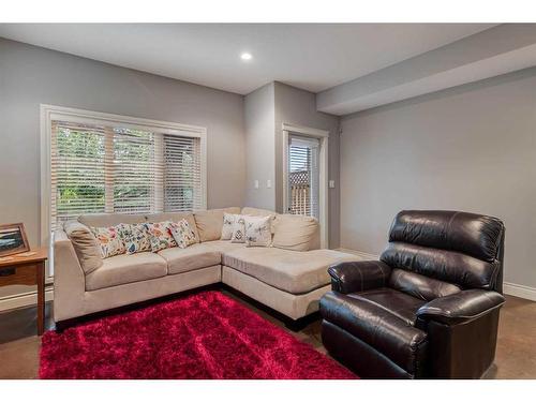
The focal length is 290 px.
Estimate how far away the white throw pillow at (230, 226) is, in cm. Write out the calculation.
Edge pixels: (231, 213), (227, 240)
True span ≈ 36.0 cm
Span in pixels = √((231 - 227)² + (240 - 213)²) = 27 px
Distance from the camera = focal length × true span / span in pixels = 290 × 36.0 / 27 = 386.7 cm
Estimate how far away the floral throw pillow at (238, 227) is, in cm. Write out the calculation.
Edge pixels: (239, 215), (237, 242)
True span ≈ 34.9 cm
Span in pixels = √((239 - 237)² + (242 - 215)²) = 27 px
Distance from the camera = focal length × true span / span in pixels = 290 × 34.9 / 27 = 374.9 cm
